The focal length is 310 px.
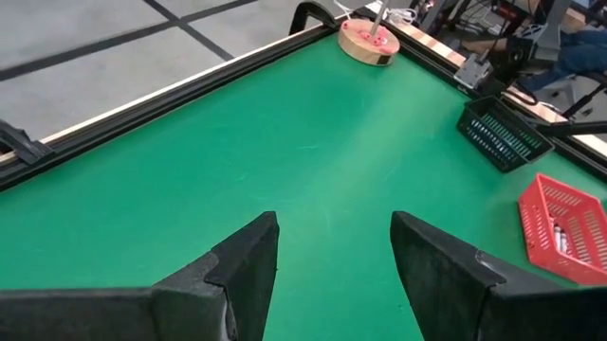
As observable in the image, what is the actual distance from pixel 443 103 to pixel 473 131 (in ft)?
0.296

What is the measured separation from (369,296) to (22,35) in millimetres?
1283

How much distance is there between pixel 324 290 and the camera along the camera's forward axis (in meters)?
0.310

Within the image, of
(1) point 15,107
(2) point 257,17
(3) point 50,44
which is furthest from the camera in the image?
(2) point 257,17

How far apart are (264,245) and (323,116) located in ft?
1.345

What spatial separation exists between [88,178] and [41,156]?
4.2 cm

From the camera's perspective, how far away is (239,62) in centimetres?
46.4

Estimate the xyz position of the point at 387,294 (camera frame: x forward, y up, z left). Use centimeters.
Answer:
(32.8, -13.0, -8.7)

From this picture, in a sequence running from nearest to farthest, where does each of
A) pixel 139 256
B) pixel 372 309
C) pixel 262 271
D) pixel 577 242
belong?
pixel 262 271 → pixel 139 256 → pixel 372 309 → pixel 577 242

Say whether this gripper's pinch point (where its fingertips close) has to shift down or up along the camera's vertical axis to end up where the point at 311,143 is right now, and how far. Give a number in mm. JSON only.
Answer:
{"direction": "up", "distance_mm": 60}

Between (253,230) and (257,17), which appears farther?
(257,17)

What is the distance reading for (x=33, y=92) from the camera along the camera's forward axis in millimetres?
863

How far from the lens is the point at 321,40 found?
1.963 ft

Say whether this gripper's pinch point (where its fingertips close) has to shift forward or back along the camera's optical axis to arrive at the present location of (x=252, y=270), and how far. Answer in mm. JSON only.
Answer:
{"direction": "back", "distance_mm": 36}

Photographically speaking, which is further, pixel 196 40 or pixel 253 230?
pixel 196 40

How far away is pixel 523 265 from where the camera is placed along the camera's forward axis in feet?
1.358

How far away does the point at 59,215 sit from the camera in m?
0.276

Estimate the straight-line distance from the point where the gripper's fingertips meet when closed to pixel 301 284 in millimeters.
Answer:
219

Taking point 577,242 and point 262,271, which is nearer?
point 262,271

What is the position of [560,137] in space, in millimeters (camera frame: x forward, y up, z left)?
(652, 74, -545)

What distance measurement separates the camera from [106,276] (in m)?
0.260

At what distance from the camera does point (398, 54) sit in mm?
669

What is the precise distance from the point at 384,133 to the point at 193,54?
0.953 m

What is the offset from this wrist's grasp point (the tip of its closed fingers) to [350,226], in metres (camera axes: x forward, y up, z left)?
(0.259, -0.046, -0.043)

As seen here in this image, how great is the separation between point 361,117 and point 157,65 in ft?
2.907

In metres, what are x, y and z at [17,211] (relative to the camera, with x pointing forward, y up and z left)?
(0.266, -0.034, 0.253)

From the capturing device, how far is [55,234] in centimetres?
26.6
